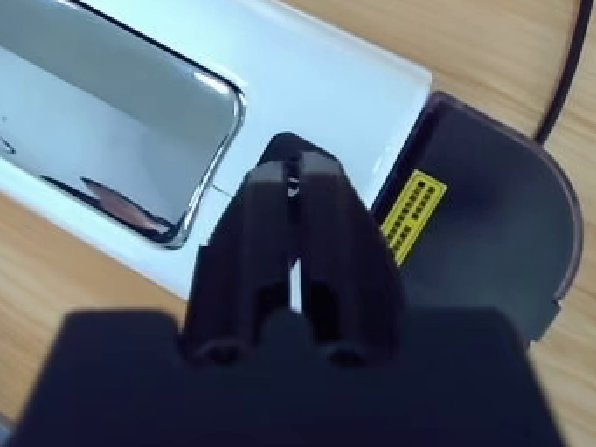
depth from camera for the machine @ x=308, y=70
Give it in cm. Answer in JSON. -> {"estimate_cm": 14.0}
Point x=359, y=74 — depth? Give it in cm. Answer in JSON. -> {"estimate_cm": 14.3}
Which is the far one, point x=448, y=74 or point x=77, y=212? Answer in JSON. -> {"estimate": "point x=448, y=74"}
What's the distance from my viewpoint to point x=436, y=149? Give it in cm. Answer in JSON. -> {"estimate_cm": 17.8}
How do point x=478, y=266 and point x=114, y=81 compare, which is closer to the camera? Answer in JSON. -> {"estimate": "point x=114, y=81"}
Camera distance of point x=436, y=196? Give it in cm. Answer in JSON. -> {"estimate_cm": 18.1}
